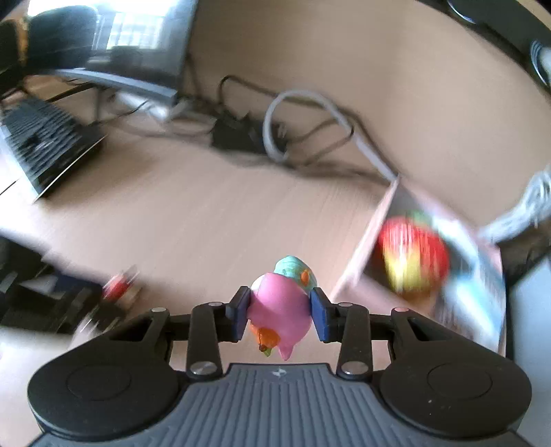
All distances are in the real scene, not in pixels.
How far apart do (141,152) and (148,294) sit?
230 mm

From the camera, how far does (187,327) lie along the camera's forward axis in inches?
3.32

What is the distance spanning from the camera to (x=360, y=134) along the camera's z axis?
0.357m

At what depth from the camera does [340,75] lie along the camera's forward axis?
1.033 feet

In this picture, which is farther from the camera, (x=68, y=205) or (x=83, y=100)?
(x=83, y=100)

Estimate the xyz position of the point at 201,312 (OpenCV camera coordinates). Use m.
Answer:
(-0.028, 0.028, 0.087)

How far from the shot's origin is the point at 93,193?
0.855 feet

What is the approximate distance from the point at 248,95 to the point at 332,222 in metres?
0.261

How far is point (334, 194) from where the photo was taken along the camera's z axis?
14.14 inches

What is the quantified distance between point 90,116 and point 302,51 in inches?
16.32

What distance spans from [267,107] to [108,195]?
11.10 inches

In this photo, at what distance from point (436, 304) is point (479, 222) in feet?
0.729

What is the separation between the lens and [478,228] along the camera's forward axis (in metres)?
0.328

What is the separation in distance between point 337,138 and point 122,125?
0.369 metres

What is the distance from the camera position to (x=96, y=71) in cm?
30.7

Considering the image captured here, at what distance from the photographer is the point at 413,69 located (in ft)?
0.857

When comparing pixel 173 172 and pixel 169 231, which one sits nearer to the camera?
pixel 169 231

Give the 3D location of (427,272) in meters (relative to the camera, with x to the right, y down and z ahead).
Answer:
(0.131, 0.035, 0.200)

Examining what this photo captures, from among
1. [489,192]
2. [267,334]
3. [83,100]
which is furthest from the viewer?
[83,100]

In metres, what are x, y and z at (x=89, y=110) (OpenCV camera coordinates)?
(-0.394, -0.255, 0.383)

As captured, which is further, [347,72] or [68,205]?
[347,72]

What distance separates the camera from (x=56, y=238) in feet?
0.686

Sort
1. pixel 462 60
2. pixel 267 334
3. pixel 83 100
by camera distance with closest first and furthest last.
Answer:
pixel 267 334, pixel 462 60, pixel 83 100
